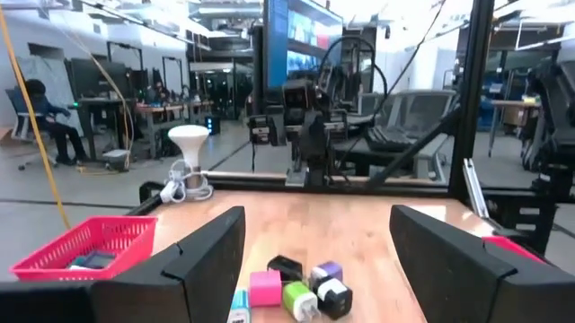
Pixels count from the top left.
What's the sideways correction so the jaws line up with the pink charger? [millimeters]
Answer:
left: 42
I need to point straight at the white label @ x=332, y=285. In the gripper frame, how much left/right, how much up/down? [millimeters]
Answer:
right: 43, down: 210
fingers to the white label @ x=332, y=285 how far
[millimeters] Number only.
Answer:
288
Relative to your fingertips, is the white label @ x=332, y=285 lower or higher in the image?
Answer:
lower
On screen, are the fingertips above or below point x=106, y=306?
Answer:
above
